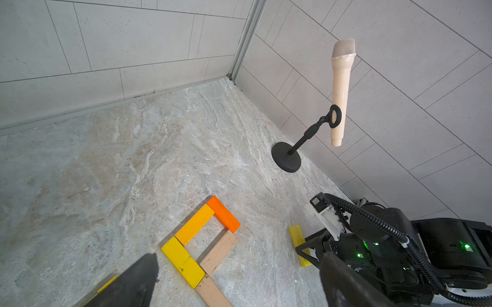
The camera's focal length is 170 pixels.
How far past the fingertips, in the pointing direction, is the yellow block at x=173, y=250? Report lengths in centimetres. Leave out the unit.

15.1

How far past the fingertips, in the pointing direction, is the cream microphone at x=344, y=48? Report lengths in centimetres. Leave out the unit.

36.8

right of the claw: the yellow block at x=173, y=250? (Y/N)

N

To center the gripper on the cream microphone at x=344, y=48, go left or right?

right

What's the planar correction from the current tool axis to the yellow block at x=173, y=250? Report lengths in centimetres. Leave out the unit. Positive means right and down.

-12.0, 19.1

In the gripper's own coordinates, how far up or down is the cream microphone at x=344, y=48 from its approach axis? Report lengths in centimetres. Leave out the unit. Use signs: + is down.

-12.4

